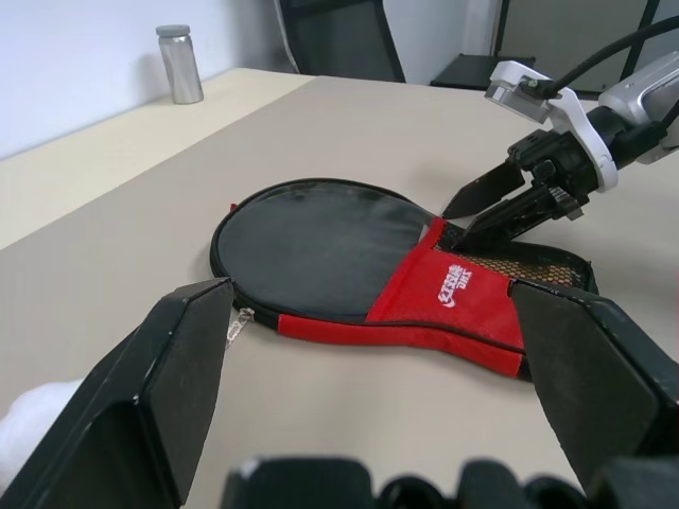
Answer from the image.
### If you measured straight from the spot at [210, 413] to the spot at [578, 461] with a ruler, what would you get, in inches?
Approx. 2.7 inches.

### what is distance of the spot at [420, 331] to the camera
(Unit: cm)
Approx. 26.0 centimeters.

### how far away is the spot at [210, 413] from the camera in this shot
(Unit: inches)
Approx. 3.3 inches.

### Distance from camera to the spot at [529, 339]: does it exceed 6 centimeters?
Yes.

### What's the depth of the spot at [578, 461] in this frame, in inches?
Approx. 2.9 inches.

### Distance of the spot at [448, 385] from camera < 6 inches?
No.

